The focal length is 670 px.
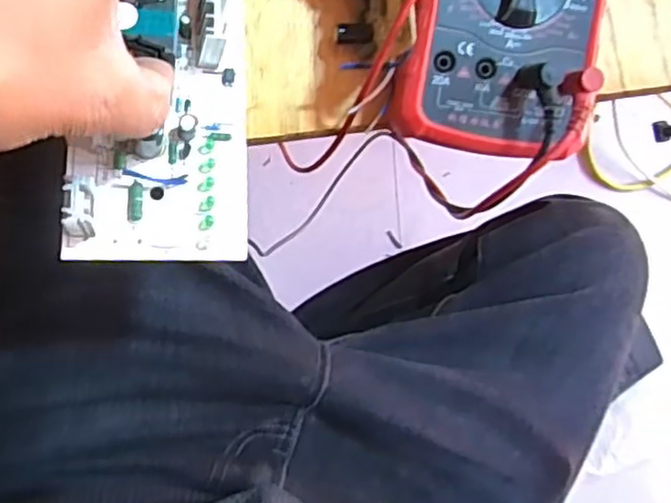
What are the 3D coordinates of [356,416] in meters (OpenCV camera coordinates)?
(0.012, 0.103, 0.448)

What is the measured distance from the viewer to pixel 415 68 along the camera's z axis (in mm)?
288

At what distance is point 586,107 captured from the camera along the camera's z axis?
28.0 centimetres

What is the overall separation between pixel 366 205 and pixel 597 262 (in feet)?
1.287

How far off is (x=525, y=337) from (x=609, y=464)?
17.41 inches

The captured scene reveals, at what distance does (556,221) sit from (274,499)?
1.037ft

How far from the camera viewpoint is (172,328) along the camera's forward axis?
0.400 m

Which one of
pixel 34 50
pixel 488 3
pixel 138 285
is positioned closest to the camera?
pixel 34 50

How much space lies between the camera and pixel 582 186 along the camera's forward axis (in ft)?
3.102

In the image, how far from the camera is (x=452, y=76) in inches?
11.45

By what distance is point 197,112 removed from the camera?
277 millimetres

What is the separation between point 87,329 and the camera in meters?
0.385

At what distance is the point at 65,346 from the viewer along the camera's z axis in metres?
0.382

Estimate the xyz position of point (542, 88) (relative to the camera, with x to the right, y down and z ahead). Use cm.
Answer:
(8.5, -6.8, 28.0)

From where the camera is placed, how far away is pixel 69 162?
10.24 inches

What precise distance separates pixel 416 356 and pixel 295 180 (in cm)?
39.9

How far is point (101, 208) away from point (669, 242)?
0.892 metres

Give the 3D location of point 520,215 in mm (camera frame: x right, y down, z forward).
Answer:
(149, -32, 565)

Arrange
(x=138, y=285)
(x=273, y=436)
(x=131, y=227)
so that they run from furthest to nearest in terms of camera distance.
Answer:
(x=273, y=436) → (x=138, y=285) → (x=131, y=227)

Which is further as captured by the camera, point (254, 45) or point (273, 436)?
point (273, 436)

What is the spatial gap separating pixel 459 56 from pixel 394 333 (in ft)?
0.847

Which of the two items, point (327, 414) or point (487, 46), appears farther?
point (327, 414)

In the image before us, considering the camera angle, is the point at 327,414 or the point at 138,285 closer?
the point at 138,285
